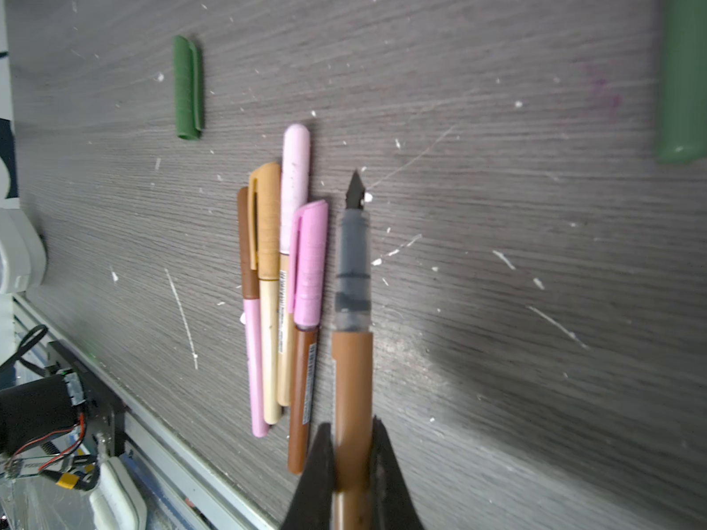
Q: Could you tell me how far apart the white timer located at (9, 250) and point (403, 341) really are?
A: around 50.5 centimeters
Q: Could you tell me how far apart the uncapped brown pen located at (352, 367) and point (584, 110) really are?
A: around 10.3 centimeters
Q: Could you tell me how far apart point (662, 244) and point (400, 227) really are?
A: around 8.2 centimeters
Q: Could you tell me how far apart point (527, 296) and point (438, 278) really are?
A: around 3.2 centimeters
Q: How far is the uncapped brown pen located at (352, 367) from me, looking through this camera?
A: around 7.7 centimeters
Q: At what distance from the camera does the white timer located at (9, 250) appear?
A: around 36.2 centimeters
